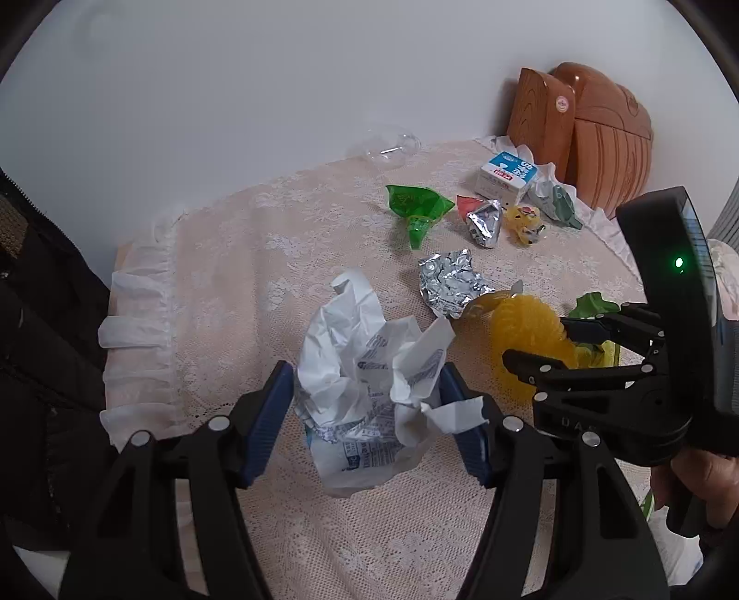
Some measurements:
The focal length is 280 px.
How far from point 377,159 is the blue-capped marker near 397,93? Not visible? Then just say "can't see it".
can't see it
In this image, is point 374,368 over 6 centimetres away from the camera?
yes
Where in the image do you see the crumpled white paper, and how far from the camera (in cm)? Not visible? Then just say "can't see it".
369,374, 11.1 centimetres
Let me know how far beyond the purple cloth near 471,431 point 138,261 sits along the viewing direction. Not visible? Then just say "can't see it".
can't see it
Judging by depth only, is point 225,438 nearer to the viewer than point 122,312?
yes
